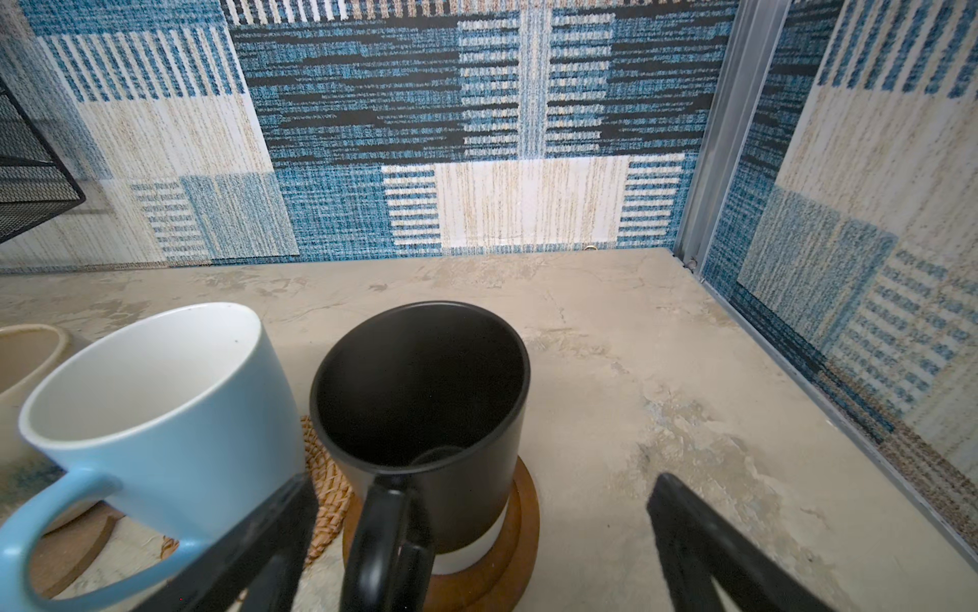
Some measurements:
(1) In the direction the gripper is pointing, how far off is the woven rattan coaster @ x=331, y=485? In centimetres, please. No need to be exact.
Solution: 8 centimetres
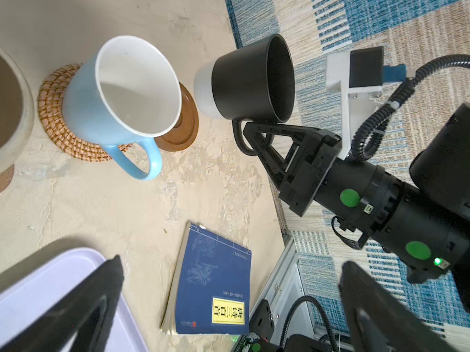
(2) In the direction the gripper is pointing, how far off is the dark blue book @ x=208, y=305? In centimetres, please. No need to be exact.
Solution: 14 centimetres
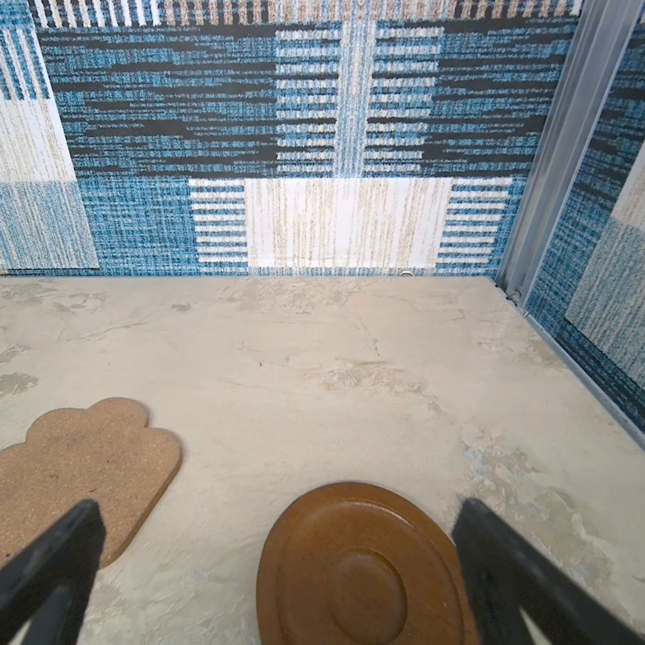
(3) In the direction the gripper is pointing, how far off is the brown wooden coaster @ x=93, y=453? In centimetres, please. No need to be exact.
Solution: 13 centimetres
